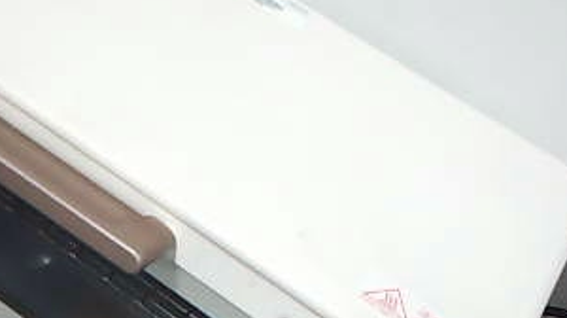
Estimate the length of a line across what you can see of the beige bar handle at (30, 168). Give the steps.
Real span ≈ 2.2 cm
Edge pixels: (14, 192), (43, 150)
Apparent span = √((43 - 14)² + (192 - 150)²) = 51 px
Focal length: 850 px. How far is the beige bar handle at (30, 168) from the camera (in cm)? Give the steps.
Depth = focal length · real span / apparent span = 850 · 2.2 / 51 = 36.7 cm
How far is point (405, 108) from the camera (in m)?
0.464
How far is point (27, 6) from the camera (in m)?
0.421
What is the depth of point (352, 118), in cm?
44.0
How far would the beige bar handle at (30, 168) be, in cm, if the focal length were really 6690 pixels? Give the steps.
Depth = focal length · real span / apparent span = 6690 · 2.2 / 51 = 288.6 cm
